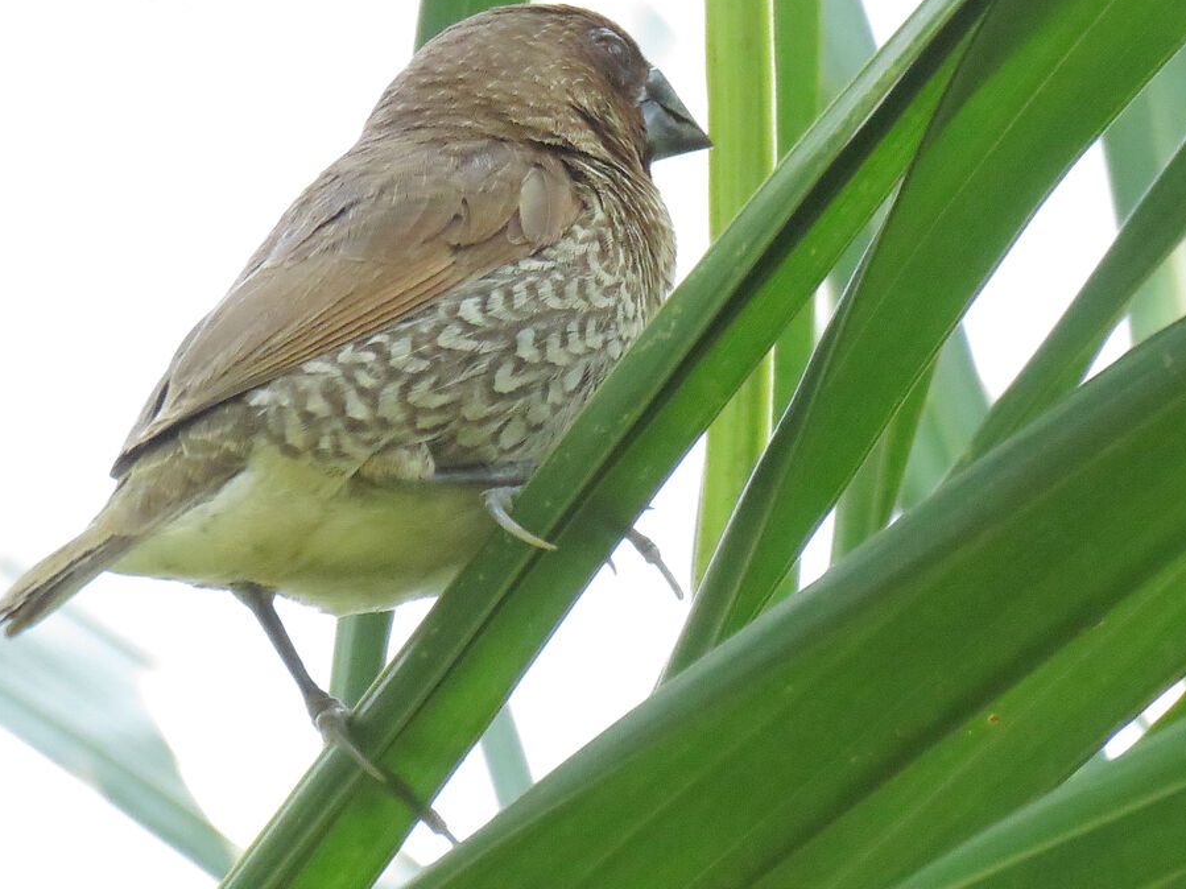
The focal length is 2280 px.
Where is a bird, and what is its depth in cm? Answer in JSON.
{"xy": [403, 339], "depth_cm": 22.9}
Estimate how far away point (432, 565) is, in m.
0.23
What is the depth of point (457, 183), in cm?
24.5
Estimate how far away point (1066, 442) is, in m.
0.14
